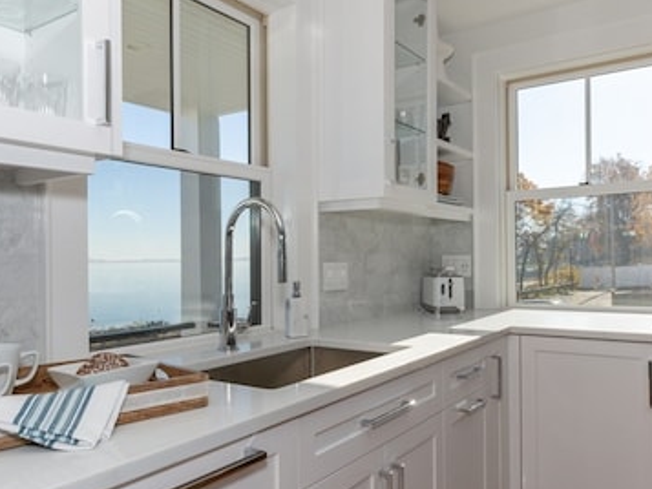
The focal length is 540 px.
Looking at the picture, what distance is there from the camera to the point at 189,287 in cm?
192

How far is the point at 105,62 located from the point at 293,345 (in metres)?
1.01

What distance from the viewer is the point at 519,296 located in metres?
2.72

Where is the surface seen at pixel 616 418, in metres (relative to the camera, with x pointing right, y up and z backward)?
(1.05, -0.63, -1.76)

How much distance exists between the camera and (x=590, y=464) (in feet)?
5.97

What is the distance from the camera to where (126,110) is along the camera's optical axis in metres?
1.77

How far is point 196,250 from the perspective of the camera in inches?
76.5

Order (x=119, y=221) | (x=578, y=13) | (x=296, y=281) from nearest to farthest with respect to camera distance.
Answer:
(x=119, y=221), (x=296, y=281), (x=578, y=13)

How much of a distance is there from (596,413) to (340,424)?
1135 mm

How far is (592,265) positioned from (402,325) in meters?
1.07

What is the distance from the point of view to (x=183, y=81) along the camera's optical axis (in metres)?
1.95

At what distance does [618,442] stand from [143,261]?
1727mm

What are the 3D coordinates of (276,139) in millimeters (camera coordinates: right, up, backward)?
(-166, 387, -2138)

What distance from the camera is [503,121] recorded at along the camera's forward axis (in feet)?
9.17

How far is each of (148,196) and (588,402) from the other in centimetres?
166

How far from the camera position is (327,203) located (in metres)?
2.15

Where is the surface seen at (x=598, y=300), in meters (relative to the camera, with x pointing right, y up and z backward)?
(1.34, -0.27, -2.45)

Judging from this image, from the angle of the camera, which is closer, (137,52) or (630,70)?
(137,52)

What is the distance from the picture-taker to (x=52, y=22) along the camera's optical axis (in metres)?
1.27

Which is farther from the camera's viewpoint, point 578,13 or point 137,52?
point 578,13

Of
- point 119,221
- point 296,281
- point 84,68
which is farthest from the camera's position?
point 296,281

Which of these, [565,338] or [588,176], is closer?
[565,338]

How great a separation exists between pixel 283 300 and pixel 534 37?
5.94 ft
